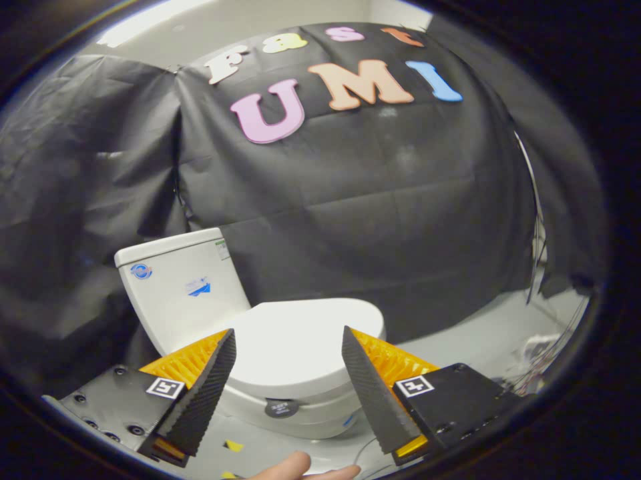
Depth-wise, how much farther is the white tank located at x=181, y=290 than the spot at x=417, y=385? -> Approx. 15.7 inches
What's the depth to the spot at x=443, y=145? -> Approx. 23.6 inches
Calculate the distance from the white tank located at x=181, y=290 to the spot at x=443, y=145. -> Approx. 37.6 inches
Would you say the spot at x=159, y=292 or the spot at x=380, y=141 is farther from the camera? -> The spot at x=380, y=141
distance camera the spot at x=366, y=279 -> Approx. 28.5 inches
